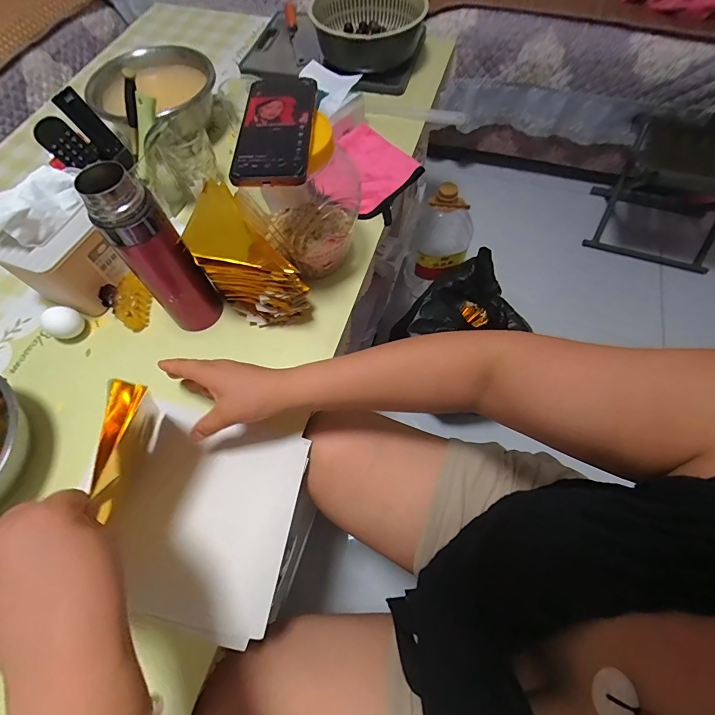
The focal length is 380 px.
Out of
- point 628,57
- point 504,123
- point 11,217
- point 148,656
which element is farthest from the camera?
point 504,123

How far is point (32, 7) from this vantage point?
1132 millimetres

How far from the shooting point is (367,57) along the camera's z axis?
0.736 m

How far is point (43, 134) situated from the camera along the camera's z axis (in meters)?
0.507

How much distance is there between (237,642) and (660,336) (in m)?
1.812

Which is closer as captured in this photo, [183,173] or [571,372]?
[571,372]

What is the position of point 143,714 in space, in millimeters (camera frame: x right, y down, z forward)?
(-120, 200, 212)

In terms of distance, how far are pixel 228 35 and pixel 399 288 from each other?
2.353 ft

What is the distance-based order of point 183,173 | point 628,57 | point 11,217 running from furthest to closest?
1. point 628,57
2. point 183,173
3. point 11,217

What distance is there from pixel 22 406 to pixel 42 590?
37.9cm

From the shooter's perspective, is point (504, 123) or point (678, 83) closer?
point (678, 83)

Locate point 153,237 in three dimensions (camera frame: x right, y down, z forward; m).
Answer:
(-0.215, -0.127, 0.397)

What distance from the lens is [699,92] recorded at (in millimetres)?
965

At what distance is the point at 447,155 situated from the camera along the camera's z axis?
4.521ft

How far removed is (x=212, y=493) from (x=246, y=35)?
0.985 m

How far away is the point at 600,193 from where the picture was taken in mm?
1309

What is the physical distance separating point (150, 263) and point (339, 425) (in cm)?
28.1

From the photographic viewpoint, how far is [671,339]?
5.017 feet

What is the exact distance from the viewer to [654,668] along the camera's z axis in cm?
18.4

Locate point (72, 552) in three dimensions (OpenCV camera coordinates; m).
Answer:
(-0.168, 0.115, 0.222)

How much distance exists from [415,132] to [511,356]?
0.590 metres

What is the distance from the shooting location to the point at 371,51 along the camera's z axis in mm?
728
